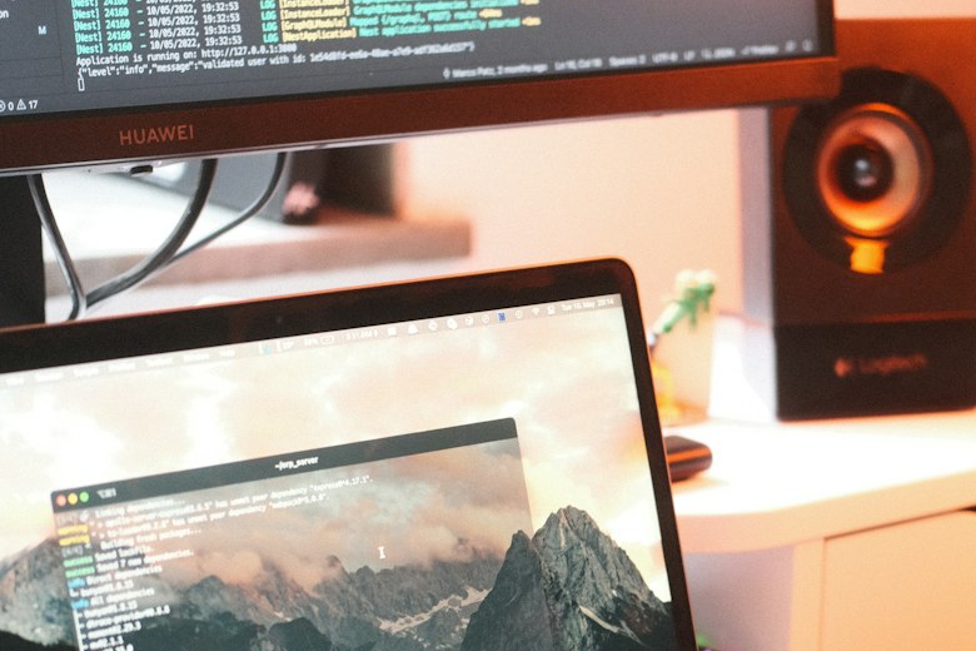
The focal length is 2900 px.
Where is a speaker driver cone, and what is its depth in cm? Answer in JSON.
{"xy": [879, 172], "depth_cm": 120.3}
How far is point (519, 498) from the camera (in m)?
0.974
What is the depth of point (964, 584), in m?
1.151
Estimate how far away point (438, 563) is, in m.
0.957
